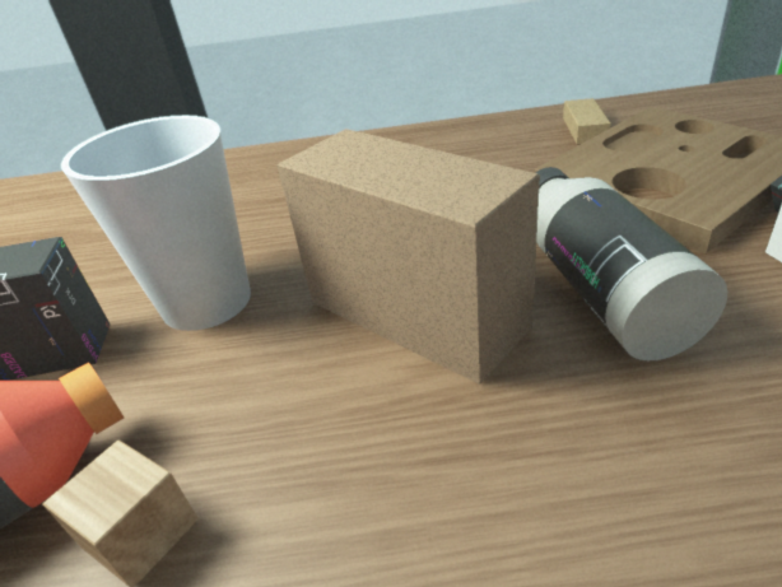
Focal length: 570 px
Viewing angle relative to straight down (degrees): 53°
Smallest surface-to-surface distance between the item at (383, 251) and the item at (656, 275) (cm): 2.4 cm
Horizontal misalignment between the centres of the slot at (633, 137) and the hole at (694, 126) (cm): 5.1 cm
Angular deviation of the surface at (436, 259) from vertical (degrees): 0°
